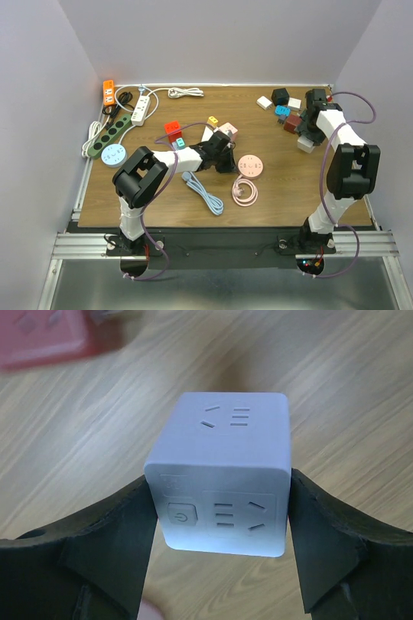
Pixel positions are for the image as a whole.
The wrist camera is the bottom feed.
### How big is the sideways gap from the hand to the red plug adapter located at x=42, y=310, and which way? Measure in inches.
3.4 in to the left.

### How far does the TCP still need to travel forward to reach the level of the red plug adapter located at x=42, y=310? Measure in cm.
5.9 cm.

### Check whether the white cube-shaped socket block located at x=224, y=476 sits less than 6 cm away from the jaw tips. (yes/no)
Yes.

